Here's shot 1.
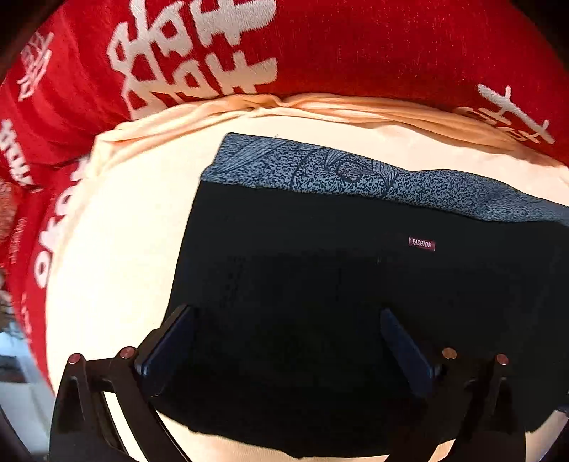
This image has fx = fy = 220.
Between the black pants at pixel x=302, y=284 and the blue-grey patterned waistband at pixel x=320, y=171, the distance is 7.4 cm.
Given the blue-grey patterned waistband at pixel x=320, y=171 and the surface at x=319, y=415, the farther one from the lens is the blue-grey patterned waistband at pixel x=320, y=171.
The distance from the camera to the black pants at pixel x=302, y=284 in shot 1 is 11.7 cm.
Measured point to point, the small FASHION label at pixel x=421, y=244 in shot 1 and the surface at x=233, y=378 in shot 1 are 13.6 cm apart.
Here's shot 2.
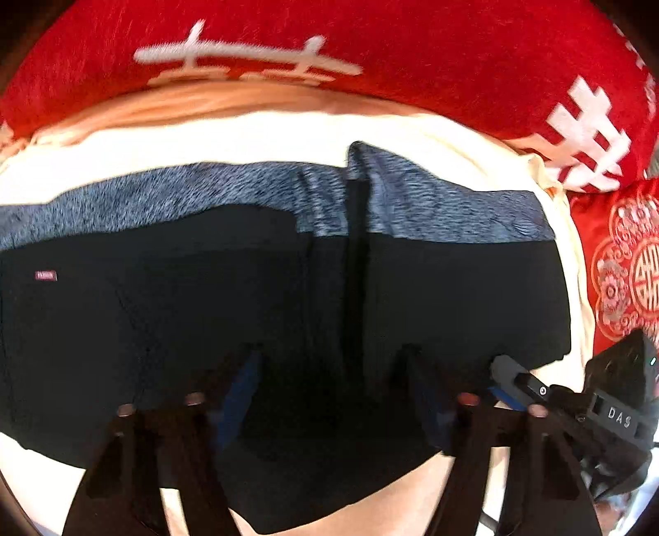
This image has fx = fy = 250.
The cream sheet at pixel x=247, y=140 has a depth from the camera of 15.3 cm.
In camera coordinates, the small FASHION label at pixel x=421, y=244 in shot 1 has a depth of 11.6 cm.
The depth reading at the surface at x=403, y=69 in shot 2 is 15.4 cm.
